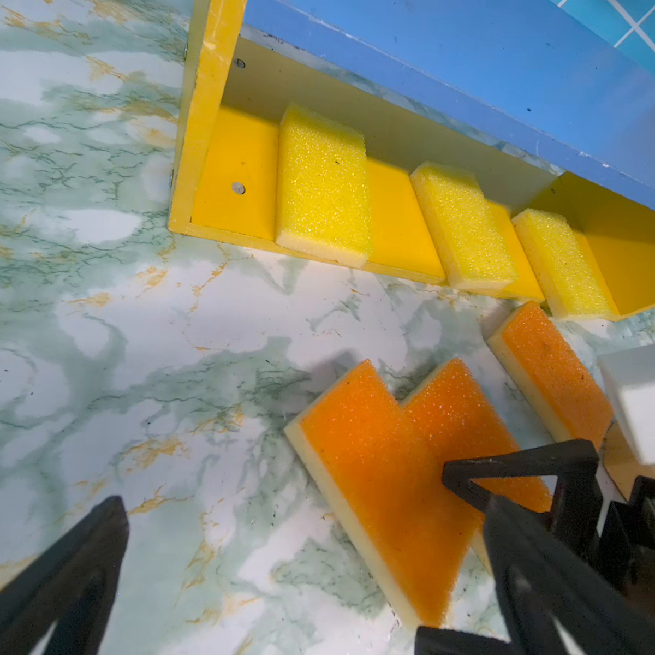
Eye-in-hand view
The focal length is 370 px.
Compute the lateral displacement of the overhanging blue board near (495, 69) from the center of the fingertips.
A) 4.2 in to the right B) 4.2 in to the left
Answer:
A
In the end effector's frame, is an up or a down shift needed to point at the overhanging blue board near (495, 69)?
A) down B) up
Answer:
B
